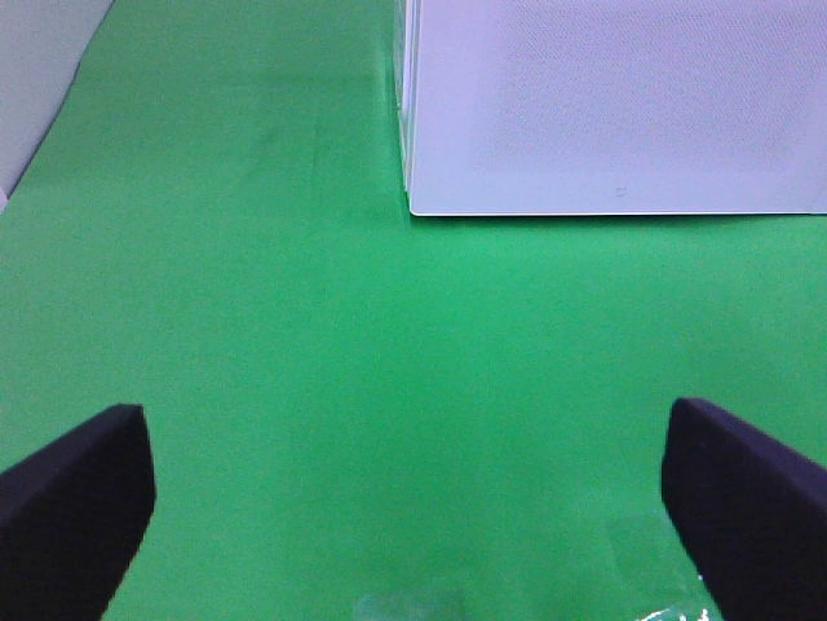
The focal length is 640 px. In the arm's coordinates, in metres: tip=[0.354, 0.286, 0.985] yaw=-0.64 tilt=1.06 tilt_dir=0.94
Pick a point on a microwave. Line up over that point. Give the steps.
Microwave: at (622, 102)
Spot straight below the gripper: below the image
Offset right in the image: about 0.157 m
Offset up in the image: about 0.347 m
Image right, in the arm's axes = (cos(yaw), sin(yaw)) = (cos(-0.64), sin(-0.64)) = (0.802, -0.597)
Image up, in the arm's axes = (-sin(yaw), cos(yaw)) = (0.597, 0.802)
Move = offset right * image right + offset up * image up = 0.157 * (0.802, -0.597) + 0.347 * (0.597, 0.802) = (0.333, 0.185) m
New position = tip + move = (0.354, 0.286) + (0.333, 0.185) = (0.687, 0.471) m
Distance to move = sqrt(0.333^2 + 0.185^2) = 0.381 m
Lined up before moving (within 0.02 m)? 0.381 >= 0.02, so no
